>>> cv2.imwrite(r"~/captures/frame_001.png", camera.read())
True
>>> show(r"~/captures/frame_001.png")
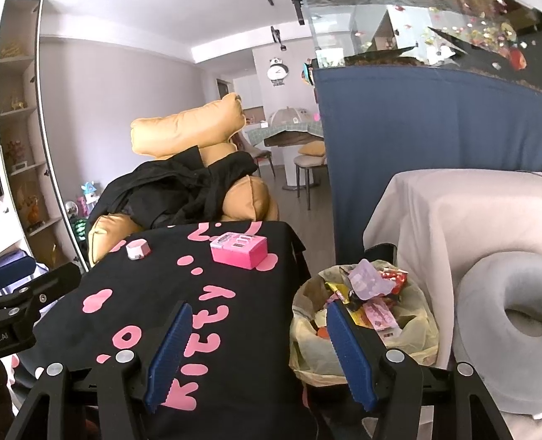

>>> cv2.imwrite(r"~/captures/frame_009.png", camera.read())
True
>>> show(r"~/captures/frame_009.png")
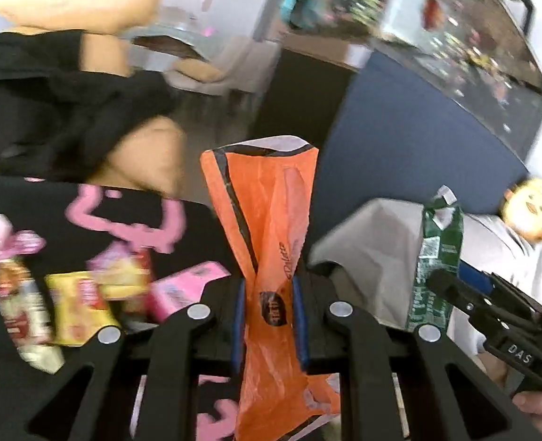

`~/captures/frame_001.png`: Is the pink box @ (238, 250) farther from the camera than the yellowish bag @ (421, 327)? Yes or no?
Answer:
Yes
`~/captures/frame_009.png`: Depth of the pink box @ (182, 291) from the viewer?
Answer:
The image puts the pink box @ (182, 291) at a depth of 33.4 centimeters.
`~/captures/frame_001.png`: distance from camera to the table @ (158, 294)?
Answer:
Judging by eye, the table @ (158, 294) is 47.2 centimeters from the camera.
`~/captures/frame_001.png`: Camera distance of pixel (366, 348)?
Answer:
Looking through the camera, pixel (366, 348) is about 8.1 centimeters away.
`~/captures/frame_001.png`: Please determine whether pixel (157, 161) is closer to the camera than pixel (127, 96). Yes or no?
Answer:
Yes
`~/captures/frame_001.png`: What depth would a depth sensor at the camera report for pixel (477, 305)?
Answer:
Pixel (477, 305) sits 25.3 centimeters from the camera.
